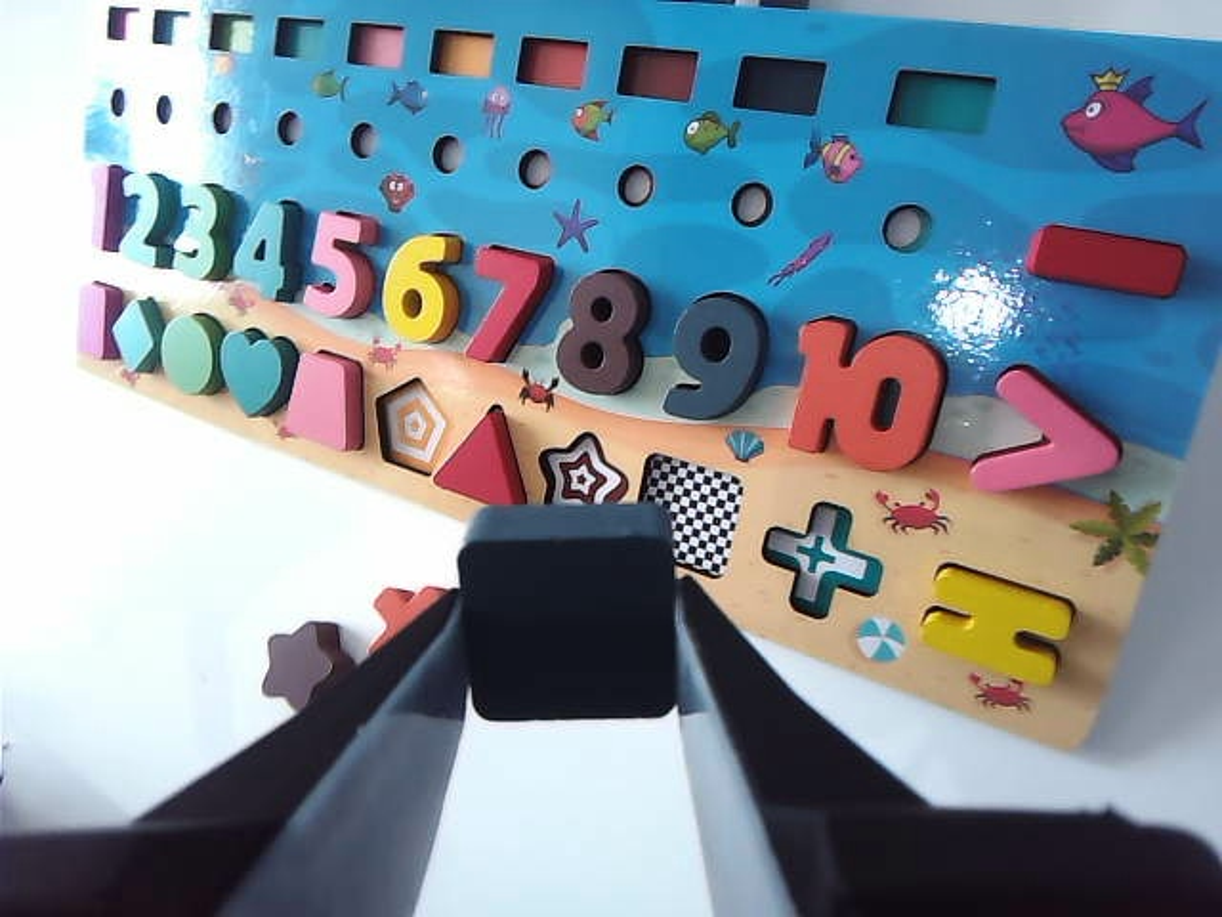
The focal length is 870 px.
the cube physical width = 2.8 centimeters
